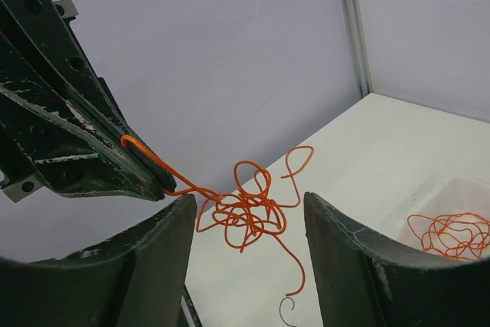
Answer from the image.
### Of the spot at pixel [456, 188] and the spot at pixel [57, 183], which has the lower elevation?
spot at pixel [456, 188]

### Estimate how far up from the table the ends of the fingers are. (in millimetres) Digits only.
380

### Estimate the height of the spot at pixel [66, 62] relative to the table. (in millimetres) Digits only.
465

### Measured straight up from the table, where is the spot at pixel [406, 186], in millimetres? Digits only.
0

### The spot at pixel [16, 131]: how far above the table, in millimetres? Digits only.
448

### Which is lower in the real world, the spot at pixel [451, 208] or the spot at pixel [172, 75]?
spot at pixel [451, 208]

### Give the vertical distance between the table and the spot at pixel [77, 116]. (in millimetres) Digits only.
446

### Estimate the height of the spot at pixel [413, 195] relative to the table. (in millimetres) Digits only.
0

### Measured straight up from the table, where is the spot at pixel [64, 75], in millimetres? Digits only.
461

